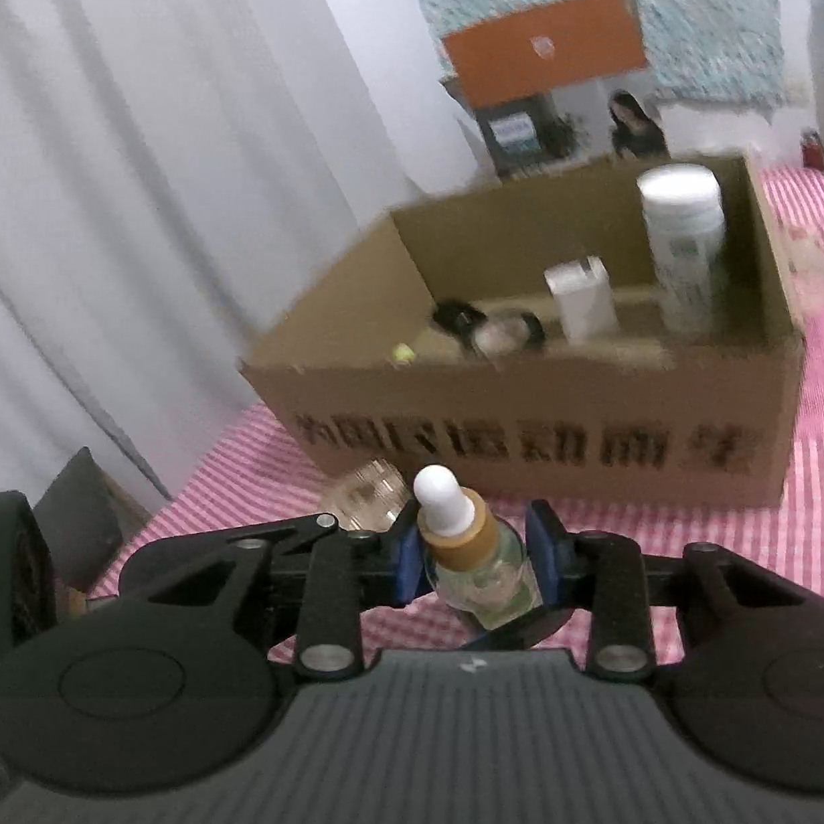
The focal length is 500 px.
If the arm was aimed at the tall white jar at (682, 239) but stopped at the gold-lidded jar at (367, 498), on which side of its target did it miss, left or right?
=> Left.
One statement says the white charger is right of the image centre; another says it is left. Which should be accepted, the first or the second?
=> The first.
Say the tall white jar at (682, 239) is blown leftward. Does it drift toward the edge or the middle of the image?
=> The middle.
To move the view from the gold-lidded jar at (367, 498) over to the white charger, should the camera pan right or left?
=> Right.
If paint floods the photo upward from the bottom, does the white charger stay clear of it longer than the gold-lidded jar at (367, 498)?
=> Yes.
